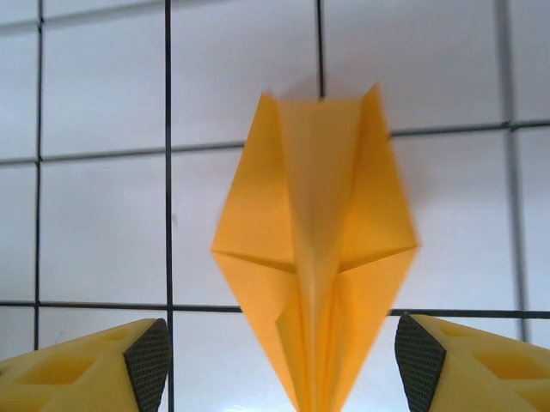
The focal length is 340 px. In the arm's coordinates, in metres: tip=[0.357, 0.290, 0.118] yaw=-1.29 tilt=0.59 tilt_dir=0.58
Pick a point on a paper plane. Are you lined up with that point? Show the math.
Paper plane: pixel (314, 249)
Going straight down, the gripper lands at: (314, 289)
Error right in the picture ≈ 0.000 m
Error up in the picture ≈ 0.022 m
Picture right, in the arm's axes = (cos(yaw), sin(yaw)) = (cos(-1.29), sin(-1.29)) = (0.277, -0.961)
Picture up, in the arm's axes = (-sin(yaw), cos(yaw)) = (0.961, 0.277)
Move = error right × picture right + error up × picture up = 0.000 × (0.277, -0.961) + 0.022 × (0.961, 0.277) = (0.021, 0.006) m
Target = tip + move = (0.357, 0.290) + (0.021, 0.006) = (0.378, 0.296) m
Distance to move = √(0.021² + 0.006²) = 0.022 m
Lined up (within 0.02 m)? 0.022 ≥ 0.02, so no
